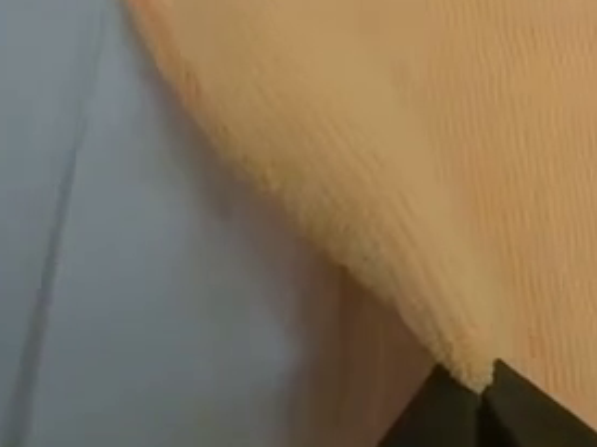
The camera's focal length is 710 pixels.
More than 0.05 m between the camera and the point at (14, 155)? Return JSON.
=> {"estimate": true}
Tell me the distance from the viewpoint to the point at (491, 179). (Unit: m) Roughly is fine. Return JSON.
=> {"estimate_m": 0.14}
What's the distance between the point at (231, 237) and the point at (259, 281) in m? Roughly is fine. Return JSON.
=> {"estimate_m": 0.01}
How far into the scene is the point at (231, 237), counting from the camera in m? Roughly is fine. Return JSON.
=> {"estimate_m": 0.13}
Depth to the point at (148, 424), please. (Unit: m) Roughly is fine. Return JSON.
=> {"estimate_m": 0.13}
How far does the camera sit from the point at (313, 22) in m? Roughly is fine. Return JSON.
=> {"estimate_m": 0.14}
Need depth of the point at (331, 220) from the camera. (Unit: m) Roughly is fine. Return JSON.
=> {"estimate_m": 0.12}
What distance is the point at (259, 281) from the camera at in m? Roughly is fine. Return JSON.
=> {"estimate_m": 0.13}
